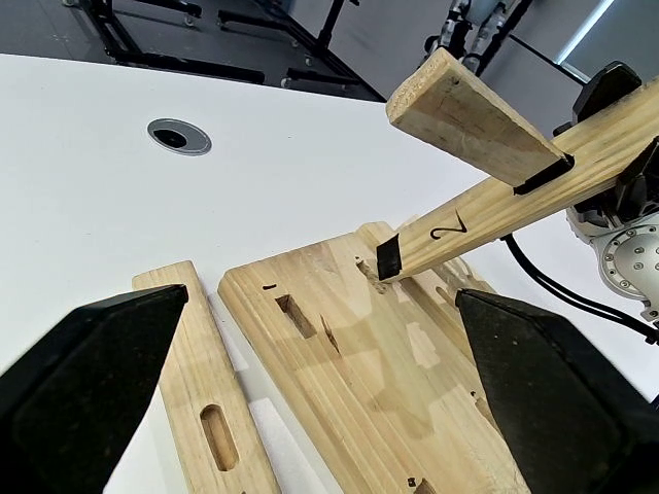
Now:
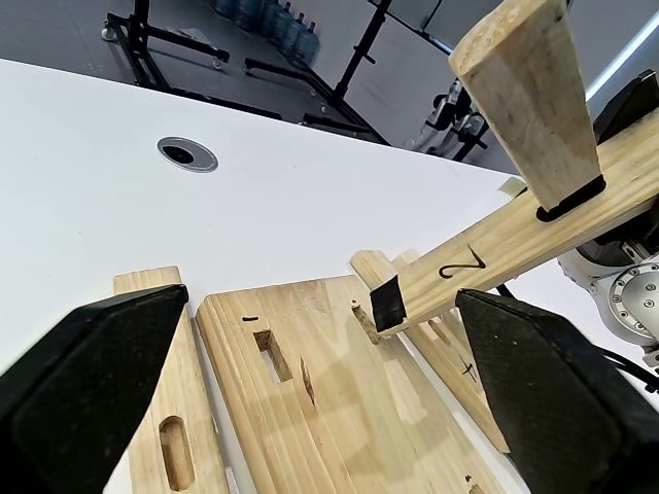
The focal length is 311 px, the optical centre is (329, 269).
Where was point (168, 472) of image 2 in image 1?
[214, 455]
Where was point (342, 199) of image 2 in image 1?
[340, 169]
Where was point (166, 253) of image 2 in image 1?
[176, 246]
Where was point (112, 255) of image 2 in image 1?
[124, 254]
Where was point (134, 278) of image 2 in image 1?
[152, 276]
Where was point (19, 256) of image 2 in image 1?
[34, 265]
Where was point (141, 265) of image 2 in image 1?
[154, 260]
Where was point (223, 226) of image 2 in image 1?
[227, 212]
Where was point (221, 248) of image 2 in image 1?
[228, 235]
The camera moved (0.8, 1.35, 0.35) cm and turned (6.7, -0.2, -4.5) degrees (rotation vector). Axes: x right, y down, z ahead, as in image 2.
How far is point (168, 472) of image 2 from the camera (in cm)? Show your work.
Same point in image 1: (214, 455)
Lens distortion: small
Without the rotation = (214, 455) rotated by (-6.7, 0.2, 4.5) degrees = (189, 497)
Parallax in y = 497 - 472 = 25 px
Pixels from centre = 497 - 269 = 228 px
Depth = (focal length * move down - pixels from centre * move ahead) / parallax = (311 * 1.35 - 228 * 0.35) / 25 = (419.85 - 79.8) / 25 = 340.05 / 25 = 13.6 cm
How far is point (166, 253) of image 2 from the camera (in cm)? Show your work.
Same point in image 1: (176, 246)
Lens distortion: small
Without the rotation = (176, 246) rotated by (-6.7, 0.2, 4.5) degrees = (179, 271)
Parallax in y = 271 - 253 = 18 px
Pixels from centre = 271 - 269 = 2 px
Depth = (focal length * move down - pixels from centre * move ahead) / parallax = (311 * 1.35 - 2 * 0.35) / 18 = (419.85 - 0.7) / 18 = 419.15 / 18 = 23.3 cm
